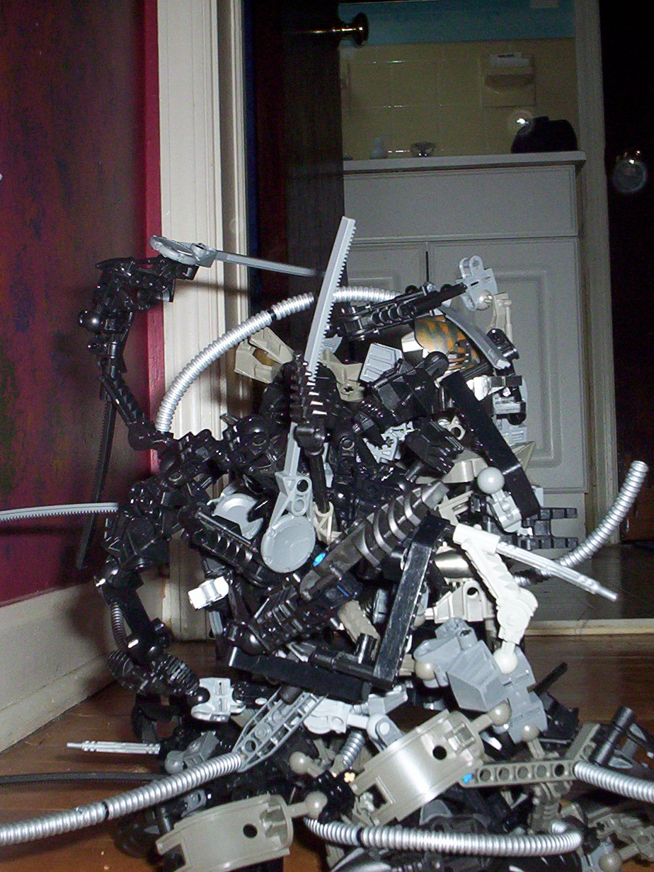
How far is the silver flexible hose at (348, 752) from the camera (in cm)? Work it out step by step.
Edges: (361, 730), (335, 775)
Real size ≈ 2.3 cm
Size in pixels = sqrt((361 - 335)^2 + (775 - 730)^2) = 52 px
Focal length ≈ 1270 px
Depth = focal length * real size / size in pixels = 1270 * 2.3 / 52 = 56.2 cm
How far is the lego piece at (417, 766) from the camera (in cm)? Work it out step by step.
Edges: (357, 807), (476, 729)
Real size ≈ 5.2 cm
Size in pixels = sqrt((476 - 357)^2 + (807 - 729)^2) = 142 px
Depth = focal length * real size / size in pixels = 1270 * 5.2 / 142 = 46.5 cm
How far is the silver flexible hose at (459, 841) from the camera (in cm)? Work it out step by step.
Edges: (313, 834), (582, 844)
Real size ≈ 9.3 cm
Size in pixels = sqrt((582 - 313)^2 + (844 - 834)^2) = 269 px
Depth = focal length * real size / size in pixels = 1270 * 9.3 / 269 = 43.9 cm
